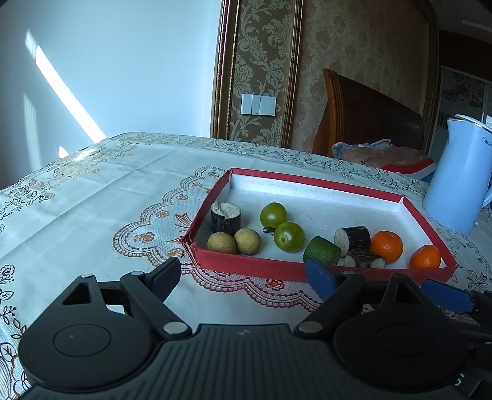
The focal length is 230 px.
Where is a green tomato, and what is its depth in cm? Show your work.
Position in the image: (289, 235)
Endpoints: (284, 251), (294, 222)
Apparent size = √((294 − 284)² + (251 − 222)²) = 31 px
True size ≈ 3.2 cm
Depth = focal length × true size ÷ apparent size = 230 × 3.2 ÷ 31 = 23.7 cm
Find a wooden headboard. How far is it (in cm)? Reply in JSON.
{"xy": [357, 115], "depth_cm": 120.4}
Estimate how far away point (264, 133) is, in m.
1.03
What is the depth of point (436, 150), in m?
2.46
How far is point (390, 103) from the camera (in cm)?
143.2
